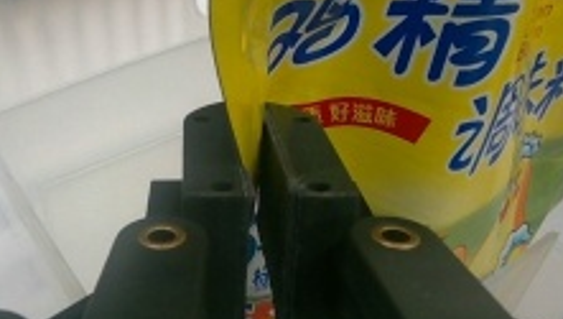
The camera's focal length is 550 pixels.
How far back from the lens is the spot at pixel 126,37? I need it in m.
0.256
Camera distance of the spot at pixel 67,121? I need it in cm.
22.1
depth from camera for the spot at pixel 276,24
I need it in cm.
10.2
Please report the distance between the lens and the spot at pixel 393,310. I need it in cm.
6.3
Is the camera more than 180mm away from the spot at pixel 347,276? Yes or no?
No.
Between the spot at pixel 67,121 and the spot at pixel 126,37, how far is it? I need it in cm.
5.7
